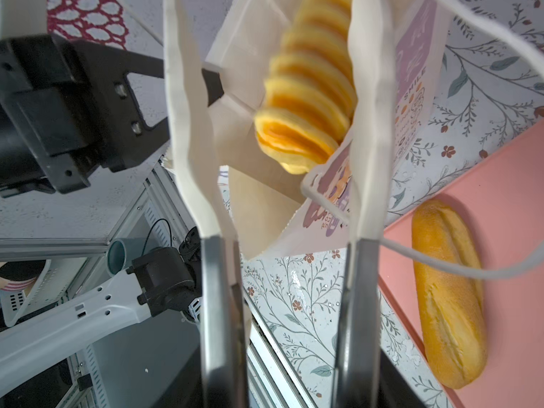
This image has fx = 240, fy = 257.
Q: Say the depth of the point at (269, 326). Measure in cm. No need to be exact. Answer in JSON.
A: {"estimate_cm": 42}
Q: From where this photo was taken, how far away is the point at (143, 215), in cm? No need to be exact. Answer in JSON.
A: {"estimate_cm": 63}
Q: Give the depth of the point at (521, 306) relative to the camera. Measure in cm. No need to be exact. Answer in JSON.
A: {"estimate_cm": 26}
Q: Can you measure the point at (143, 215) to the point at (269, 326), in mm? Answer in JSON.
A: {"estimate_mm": 415}
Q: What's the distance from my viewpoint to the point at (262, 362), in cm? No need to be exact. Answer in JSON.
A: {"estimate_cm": 42}
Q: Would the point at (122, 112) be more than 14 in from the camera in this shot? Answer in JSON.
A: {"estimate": false}
